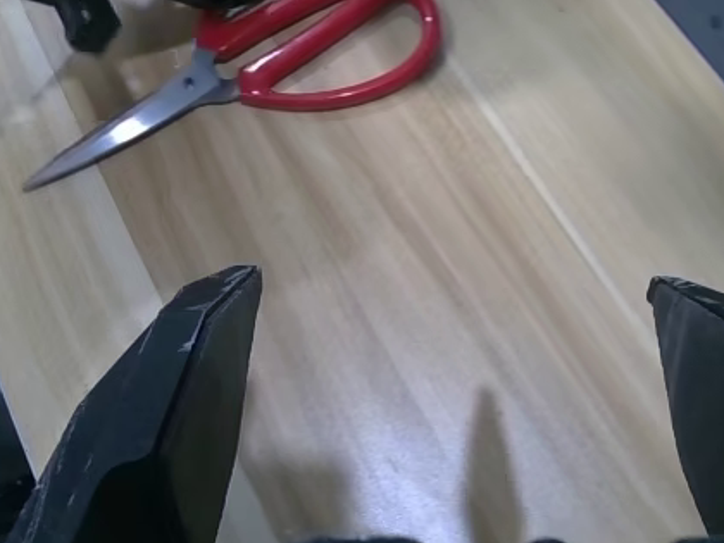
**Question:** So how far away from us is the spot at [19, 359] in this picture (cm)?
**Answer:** Estimated at 22.5 cm.

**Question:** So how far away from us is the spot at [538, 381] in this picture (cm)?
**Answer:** Estimated at 22.3 cm.

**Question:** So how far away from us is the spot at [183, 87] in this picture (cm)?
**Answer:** Estimated at 26.0 cm.

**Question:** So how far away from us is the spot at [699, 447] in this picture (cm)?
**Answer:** Estimated at 10.2 cm.

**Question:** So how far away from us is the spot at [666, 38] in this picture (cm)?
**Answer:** Estimated at 27.5 cm.

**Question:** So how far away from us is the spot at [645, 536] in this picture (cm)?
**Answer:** Estimated at 20.4 cm.

